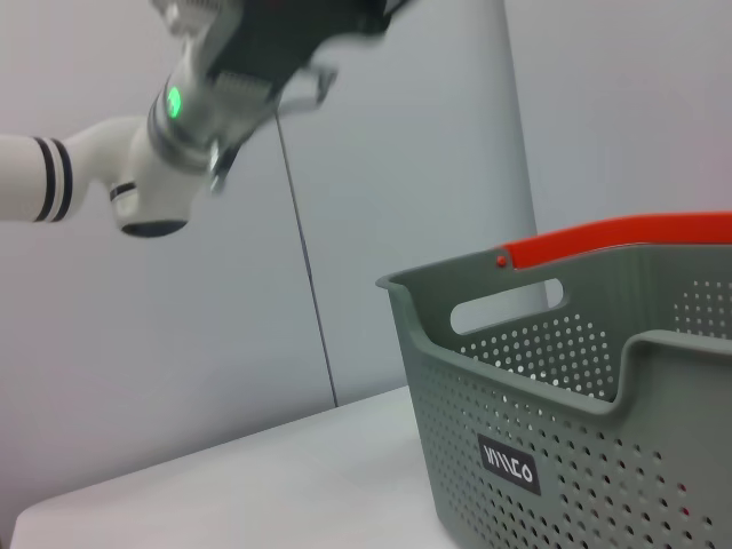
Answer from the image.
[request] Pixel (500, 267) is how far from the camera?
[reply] Maybe 580 millimeters.
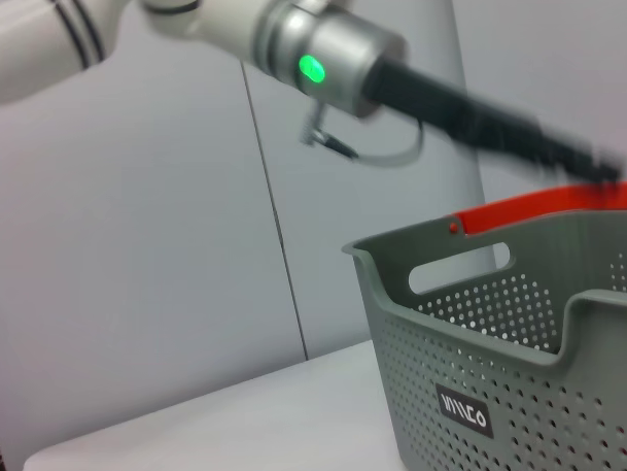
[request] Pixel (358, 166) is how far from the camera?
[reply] Maybe 901 millimeters.
